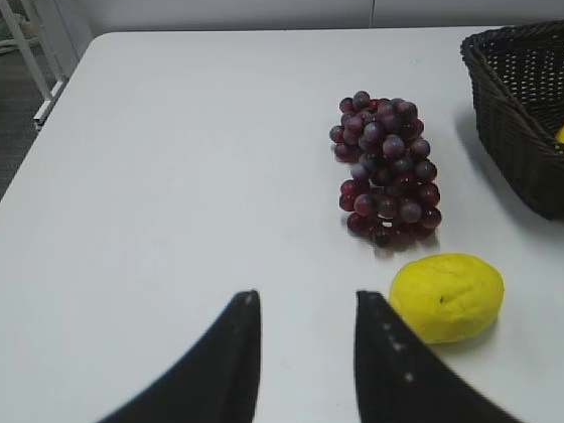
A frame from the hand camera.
**Question:** which one is more distant the surface at (320,389) or the surface at (160,201)
Use a full sentence.
**Answer:** Out of the surface at (320,389) and the surface at (160,201), the one further from the camera is the surface at (160,201).

**Question:** distance the surface at (125,276) and the basket located at (523,120)
Use a full sentence.
**Answer:** Measured in 3D, the distance from the surface at (125,276) to the basket located at (523,120) is 33.6 cm.

**Question:** From this vantage point, how far off is the basket located at (523,120)? Use a full sentence.
**Answer:** Along the camera's viewing axis, the basket located at (523,120) is 36.5 cm out.

**Question:** Less than 20 cm from the camera: is that where the surface at (17,355) is? True or false?
**Answer:** False

**Question:** From the camera's point of view, is the surface at (333,347) or the surface at (125,276) farther away? Use a full sentence.
**Answer:** Given the surface at (125,276) and the surface at (333,347), the farther one from the lens is the surface at (125,276).

**Question:** the surface at (285,271) further from lens than the lemon located at (447,295)
True or false?
**Answer:** True

